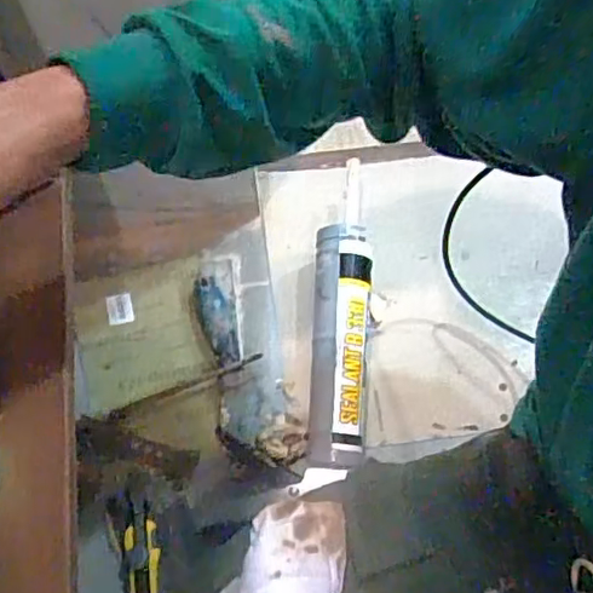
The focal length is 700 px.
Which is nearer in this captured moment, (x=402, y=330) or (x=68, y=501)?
(x=68, y=501)

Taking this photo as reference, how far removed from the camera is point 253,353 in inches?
27.57

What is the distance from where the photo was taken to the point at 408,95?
402 mm

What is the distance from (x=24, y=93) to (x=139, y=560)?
435mm

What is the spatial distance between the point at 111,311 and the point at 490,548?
434mm

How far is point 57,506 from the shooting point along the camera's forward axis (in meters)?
0.620

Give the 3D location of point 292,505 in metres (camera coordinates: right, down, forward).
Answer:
(-0.003, 0.143, 0.470)

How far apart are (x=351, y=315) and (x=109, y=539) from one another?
0.298 meters

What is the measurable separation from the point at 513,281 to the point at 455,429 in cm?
17.3

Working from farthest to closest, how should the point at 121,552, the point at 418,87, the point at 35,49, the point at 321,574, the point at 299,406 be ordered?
the point at 299,406
the point at 121,552
the point at 35,49
the point at 321,574
the point at 418,87

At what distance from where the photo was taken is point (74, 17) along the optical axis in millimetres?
508

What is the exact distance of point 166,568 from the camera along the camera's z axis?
604 mm

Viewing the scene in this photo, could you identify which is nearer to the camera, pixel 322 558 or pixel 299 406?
pixel 322 558

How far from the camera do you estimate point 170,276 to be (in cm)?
73.8

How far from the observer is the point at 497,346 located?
0.703 m

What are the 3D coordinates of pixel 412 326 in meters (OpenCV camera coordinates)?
(0.117, 0.031, 0.712)

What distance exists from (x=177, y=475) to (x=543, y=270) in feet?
1.389

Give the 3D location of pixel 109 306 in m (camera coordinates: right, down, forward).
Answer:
(-0.189, 0.012, 0.717)

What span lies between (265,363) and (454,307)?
201 mm

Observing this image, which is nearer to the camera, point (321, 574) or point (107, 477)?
point (321, 574)

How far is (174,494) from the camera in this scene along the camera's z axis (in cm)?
64.5

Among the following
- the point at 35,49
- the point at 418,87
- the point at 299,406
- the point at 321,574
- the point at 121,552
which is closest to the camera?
the point at 418,87

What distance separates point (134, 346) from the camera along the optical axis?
28.22 inches
